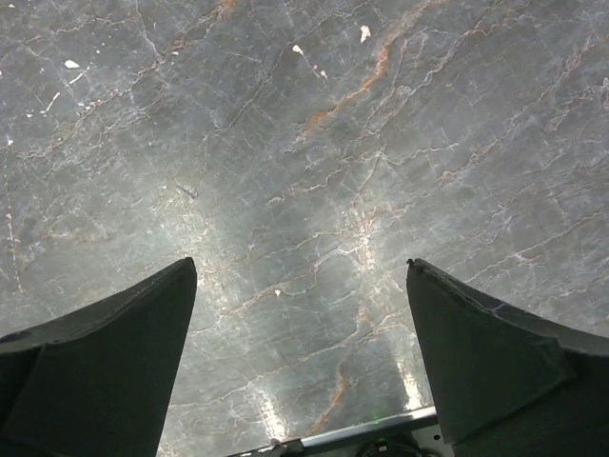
* **closer to viewer the surface at (579, 97) vs the surface at (345, 359):** surface at (579, 97)
* **depth of the surface at (182, 373) (centimeters):** 33.3
* **d(the surface at (579, 97), the surface at (423, 168)) (centimeters):** 12.0
* **the surface at (488, 261) depth (centimeters):** 30.1
* **viewer distance to the surface at (258, 59) (centimeters):** 26.0
* **the surface at (505, 206) depth from viewpoint (centimeters):** 28.8
* **camera range to the surface at (423, 168) (centimeters):** 28.1
* **distance between the surface at (505, 206) and the surface at (488, 261) (centimeters):** 4.7
